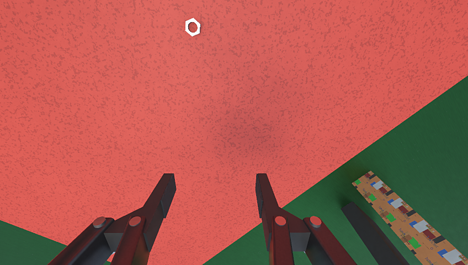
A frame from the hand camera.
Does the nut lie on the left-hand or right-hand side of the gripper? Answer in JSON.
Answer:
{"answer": "left"}
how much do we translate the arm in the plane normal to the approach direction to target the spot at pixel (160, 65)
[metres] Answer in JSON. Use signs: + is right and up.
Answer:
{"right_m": -0.062, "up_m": 0.055}
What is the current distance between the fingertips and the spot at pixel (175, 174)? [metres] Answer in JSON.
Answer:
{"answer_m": 0.156}
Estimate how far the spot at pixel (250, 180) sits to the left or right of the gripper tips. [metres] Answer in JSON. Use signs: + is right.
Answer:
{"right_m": 0.036}
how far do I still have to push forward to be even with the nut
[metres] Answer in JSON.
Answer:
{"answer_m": 0.105}
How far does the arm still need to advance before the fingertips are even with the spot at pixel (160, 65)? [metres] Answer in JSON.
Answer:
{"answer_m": 0.111}
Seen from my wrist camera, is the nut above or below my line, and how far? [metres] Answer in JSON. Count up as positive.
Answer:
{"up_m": 0.088}
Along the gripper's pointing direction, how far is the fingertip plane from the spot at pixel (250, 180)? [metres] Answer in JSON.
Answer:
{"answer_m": 0.119}
